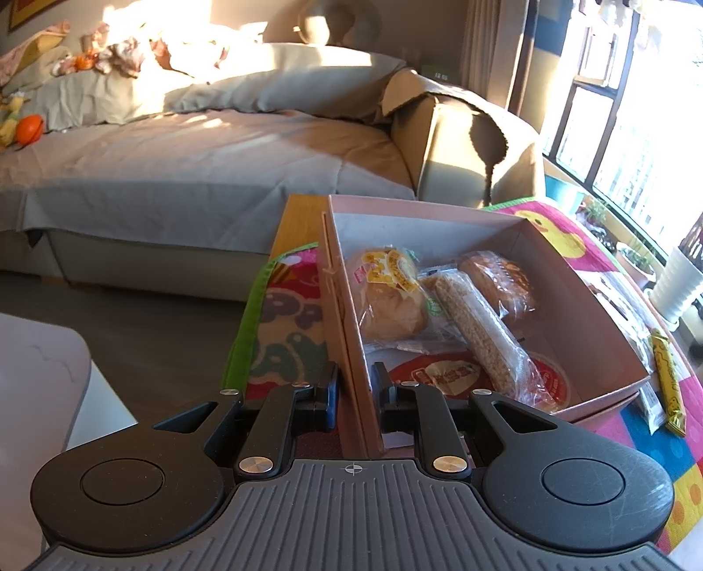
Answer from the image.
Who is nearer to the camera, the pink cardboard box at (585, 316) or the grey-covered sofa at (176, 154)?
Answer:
the pink cardboard box
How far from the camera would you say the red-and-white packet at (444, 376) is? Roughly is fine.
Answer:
8in
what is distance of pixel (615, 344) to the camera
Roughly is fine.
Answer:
7in
